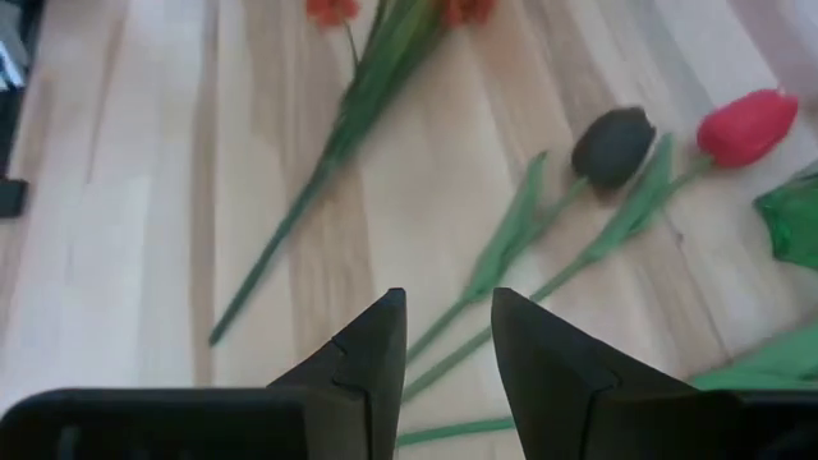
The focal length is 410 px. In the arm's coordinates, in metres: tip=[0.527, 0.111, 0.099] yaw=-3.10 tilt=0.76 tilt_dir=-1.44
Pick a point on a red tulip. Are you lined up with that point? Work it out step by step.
Red tulip: pixel (749, 125)
Spot straight below the gripper: (447, 349)
Offset right in the image ≈ 0.160 m
Offset up in the image ≈ 0.107 m
Image right, in the arm's axes = (cos(yaw), sin(yaw)) = (cos(-3.10), sin(-3.10)) = (-0.999, -0.042)
Image up, in the arm's axes = (-sin(yaw), cos(yaw)) = (0.042, -0.999)
Move = offset right * image right + offset up * image up = 0.160 * (-0.999, -0.042) + 0.107 * (0.042, -0.999) = (-0.155, -0.114) m
Goal = tip + move = (0.527, 0.111) + (-0.155, -0.114) = (0.372, -0.003) m
Length of the move = sqrt((-0.155)^2 + (-0.114)^2) = 0.192 m
Lined up (within 0.02 m)? 0.192 >= 0.02, so no
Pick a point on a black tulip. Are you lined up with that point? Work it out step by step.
Black tulip: pixel (614, 145)
Spot straight below the gripper: (447, 349)
Offset right in the image ≈ 0.089 m
Offset up in the image ≈ 0.099 m
Image right, in the arm's axes = (cos(yaw), sin(yaw)) = (cos(-3.10), sin(-3.10)) = (-0.999, -0.042)
Image up, in the arm's axes = (-sin(yaw), cos(yaw)) = (0.042, -0.999)
Move = offset right * image right + offset up * image up = 0.089 * (-0.999, -0.042) + 0.099 * (0.042, -0.999) = (-0.085, -0.103) m
Goal = tip + move = (0.527, 0.111) + (-0.085, -0.103) = (0.442, 0.008) m
Length of the move = sqrt((-0.085)^2 + (-0.103)^2) = 0.134 m
Lined up (within 0.02 m)? 0.134 >= 0.02, so no
